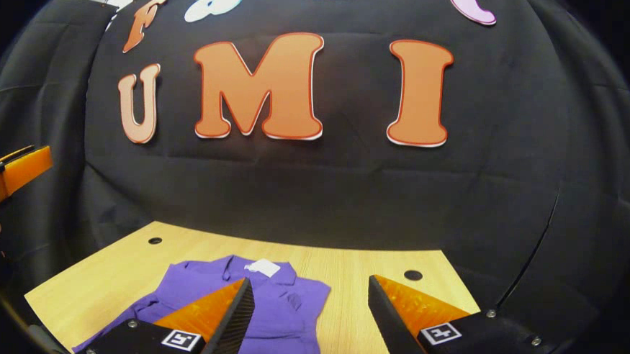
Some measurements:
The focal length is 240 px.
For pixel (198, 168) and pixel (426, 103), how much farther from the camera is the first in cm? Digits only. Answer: 16.8
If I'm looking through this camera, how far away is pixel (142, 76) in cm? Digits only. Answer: 55.1
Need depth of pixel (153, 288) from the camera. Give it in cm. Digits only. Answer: 40.9
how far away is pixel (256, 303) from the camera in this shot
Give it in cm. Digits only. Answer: 42.5
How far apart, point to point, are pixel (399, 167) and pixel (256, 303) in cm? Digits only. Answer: 50.4
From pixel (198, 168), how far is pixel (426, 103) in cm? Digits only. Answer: 66.8
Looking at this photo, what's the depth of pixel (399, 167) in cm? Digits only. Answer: 57.0
